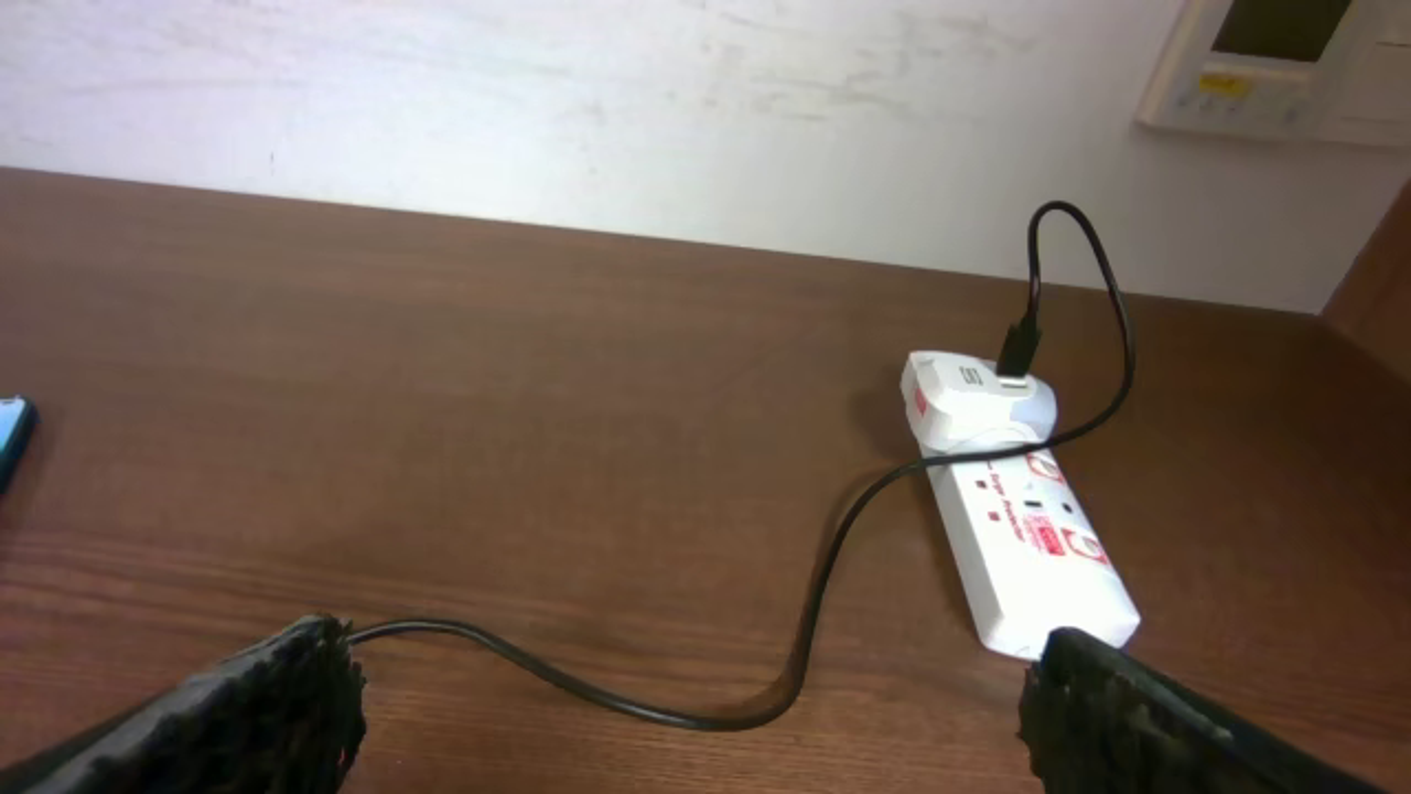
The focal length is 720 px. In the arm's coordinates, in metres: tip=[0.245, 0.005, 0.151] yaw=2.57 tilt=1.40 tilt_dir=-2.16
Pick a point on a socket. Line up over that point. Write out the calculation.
Socket: pixel (1026, 541)
Spot straight below the gripper: below the image
Offset right in the image ≈ 0.158 m
Offset up in the image ≈ 0.167 m
Image right, in the arm's axes = (cos(yaw), sin(yaw)) = (cos(2.57), sin(2.57)) = (-0.841, 0.541)
Image up, in the arm's axes = (-sin(yaw), cos(yaw)) = (-0.541, -0.841)
Move = offset right × image right + offset up × image up = 0.158 × (-0.841, 0.541) + 0.167 × (-0.541, -0.841) = (-0.223, -0.055) m
Target = tip + move = (0.245, 0.005) + (-0.223, -0.055) = (0.022, -0.050) m
Distance to move = √((-0.223)² + (-0.055)²) = 0.230 m
Lined up to begin with (within 0.02 m)? 0.230 ≥ 0.02, so no
